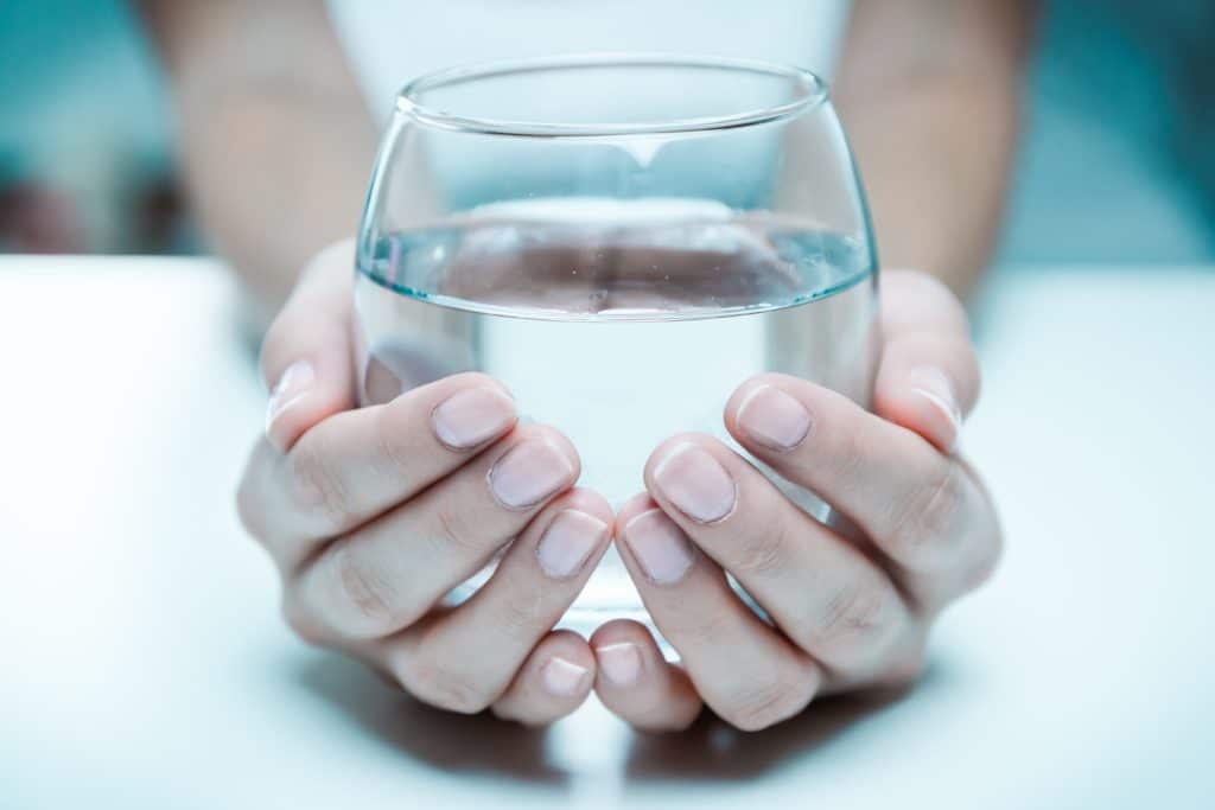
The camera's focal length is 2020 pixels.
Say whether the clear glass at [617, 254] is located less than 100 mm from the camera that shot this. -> Nope
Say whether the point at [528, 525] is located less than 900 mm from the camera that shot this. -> Yep
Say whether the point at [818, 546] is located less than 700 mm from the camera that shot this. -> Yep
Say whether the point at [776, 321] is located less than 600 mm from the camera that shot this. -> Yep
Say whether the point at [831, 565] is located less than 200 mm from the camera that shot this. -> Nope
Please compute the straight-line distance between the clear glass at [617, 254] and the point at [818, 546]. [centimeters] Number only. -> 6.4
